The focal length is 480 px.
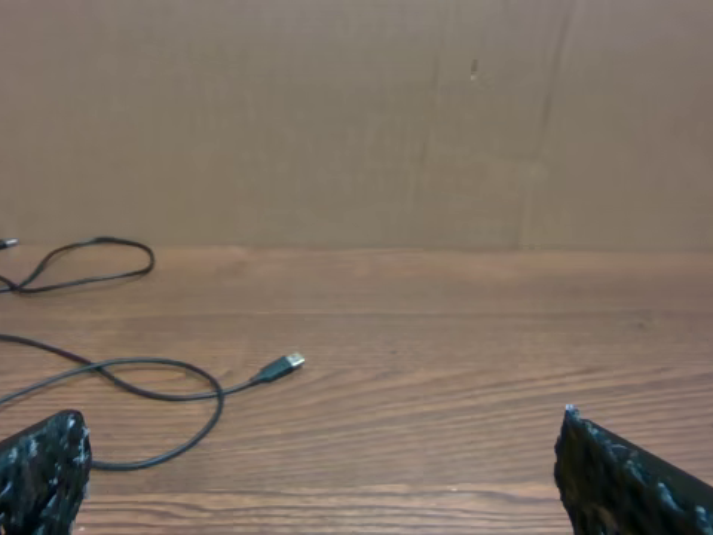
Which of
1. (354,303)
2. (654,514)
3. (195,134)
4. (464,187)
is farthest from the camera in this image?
(464,187)

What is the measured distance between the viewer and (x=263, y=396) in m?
0.387

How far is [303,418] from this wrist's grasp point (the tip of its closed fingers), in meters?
0.287

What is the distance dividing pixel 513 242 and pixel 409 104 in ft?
0.793

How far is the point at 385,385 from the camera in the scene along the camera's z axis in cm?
40.9

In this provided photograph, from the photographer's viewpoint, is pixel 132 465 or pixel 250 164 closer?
pixel 132 465

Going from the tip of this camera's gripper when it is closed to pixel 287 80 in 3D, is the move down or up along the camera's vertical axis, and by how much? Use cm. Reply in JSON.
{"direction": "up", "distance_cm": 25.0}

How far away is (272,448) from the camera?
0.341 m

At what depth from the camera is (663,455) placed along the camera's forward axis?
36.4 centimetres

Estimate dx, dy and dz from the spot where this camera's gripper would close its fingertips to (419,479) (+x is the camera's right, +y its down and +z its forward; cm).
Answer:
(4.9, 11.0, 23.3)

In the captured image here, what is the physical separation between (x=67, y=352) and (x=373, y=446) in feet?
0.919

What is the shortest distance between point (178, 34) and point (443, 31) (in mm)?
296

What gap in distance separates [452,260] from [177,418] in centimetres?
39.9

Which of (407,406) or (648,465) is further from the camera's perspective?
(407,406)

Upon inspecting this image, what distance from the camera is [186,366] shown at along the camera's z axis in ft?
1.322

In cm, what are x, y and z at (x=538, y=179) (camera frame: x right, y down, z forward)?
(23.6, -11.5, 64.2)

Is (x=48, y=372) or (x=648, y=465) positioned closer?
(x=648, y=465)

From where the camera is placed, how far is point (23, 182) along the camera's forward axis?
571mm

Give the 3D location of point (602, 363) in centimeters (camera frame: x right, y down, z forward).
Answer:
(22.8, 8.9, 45.9)

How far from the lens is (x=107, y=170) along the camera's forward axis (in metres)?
0.576

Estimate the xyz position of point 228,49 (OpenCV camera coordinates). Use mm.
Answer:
(-145, -245, 534)

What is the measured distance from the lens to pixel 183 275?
0.553 metres

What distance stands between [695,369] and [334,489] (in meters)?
0.362

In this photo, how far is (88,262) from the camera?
22.30 inches

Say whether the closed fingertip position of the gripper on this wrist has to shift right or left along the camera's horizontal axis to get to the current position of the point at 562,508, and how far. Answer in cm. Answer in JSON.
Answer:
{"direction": "right", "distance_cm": 13.8}

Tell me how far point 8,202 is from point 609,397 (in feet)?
2.292

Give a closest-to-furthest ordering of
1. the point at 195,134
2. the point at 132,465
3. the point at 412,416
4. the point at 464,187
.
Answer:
1. the point at 132,465
2. the point at 412,416
3. the point at 195,134
4. the point at 464,187
